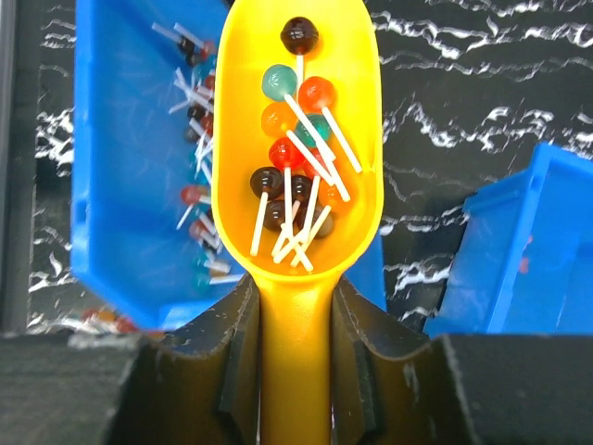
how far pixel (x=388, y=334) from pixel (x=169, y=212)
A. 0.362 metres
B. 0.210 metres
B
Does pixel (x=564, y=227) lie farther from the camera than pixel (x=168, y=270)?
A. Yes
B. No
A
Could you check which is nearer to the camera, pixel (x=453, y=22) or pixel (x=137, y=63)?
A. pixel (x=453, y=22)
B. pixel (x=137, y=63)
B
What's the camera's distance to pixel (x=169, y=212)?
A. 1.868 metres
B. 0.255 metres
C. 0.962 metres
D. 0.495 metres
B
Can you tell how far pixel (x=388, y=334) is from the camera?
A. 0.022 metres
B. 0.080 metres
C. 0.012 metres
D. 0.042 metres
B
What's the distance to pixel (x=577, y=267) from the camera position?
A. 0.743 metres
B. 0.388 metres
B
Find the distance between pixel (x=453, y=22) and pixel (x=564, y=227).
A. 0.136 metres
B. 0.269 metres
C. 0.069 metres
B
